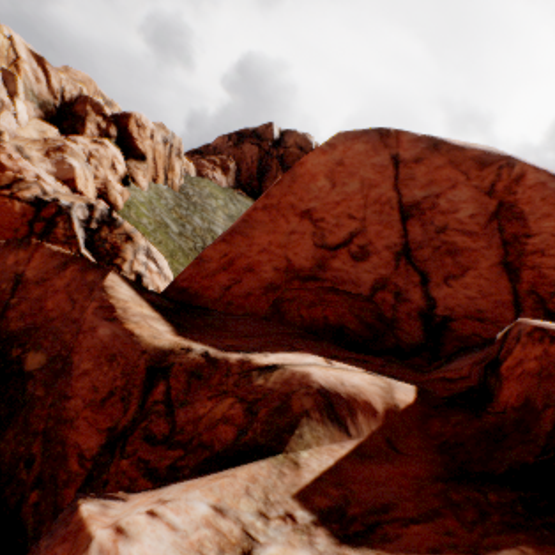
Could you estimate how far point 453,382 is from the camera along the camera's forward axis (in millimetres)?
14070

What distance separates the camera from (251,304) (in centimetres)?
2281

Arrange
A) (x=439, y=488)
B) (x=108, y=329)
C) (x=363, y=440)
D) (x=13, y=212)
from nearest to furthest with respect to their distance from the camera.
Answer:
(x=439, y=488), (x=363, y=440), (x=108, y=329), (x=13, y=212)

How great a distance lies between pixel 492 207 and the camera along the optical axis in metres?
22.1

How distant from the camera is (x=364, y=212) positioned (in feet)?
77.8

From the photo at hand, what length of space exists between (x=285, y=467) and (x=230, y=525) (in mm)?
2132

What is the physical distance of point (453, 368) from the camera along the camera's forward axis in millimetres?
14948

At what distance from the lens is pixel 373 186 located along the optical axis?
24196 mm

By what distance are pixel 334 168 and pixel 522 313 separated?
9685 mm

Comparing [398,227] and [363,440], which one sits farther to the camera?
[398,227]

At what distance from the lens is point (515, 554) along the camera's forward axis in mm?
8045

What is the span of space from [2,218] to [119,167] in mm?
28254

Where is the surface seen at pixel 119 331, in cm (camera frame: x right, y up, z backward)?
(-417, -143, -1435)

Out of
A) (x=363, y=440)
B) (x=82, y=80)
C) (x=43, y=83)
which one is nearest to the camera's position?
(x=363, y=440)

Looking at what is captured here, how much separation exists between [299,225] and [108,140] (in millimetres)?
33421

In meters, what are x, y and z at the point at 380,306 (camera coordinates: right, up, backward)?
(3.80, -1.19, -21.94)

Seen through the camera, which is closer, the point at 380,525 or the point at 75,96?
the point at 380,525

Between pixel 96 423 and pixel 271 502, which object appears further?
pixel 96 423

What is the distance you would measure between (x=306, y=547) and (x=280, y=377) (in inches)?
174

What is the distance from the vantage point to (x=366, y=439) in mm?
11444

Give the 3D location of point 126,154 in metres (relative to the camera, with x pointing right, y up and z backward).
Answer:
(-14.50, 11.47, -53.59)

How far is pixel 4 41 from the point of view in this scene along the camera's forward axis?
44.8 meters

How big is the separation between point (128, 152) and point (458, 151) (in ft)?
121
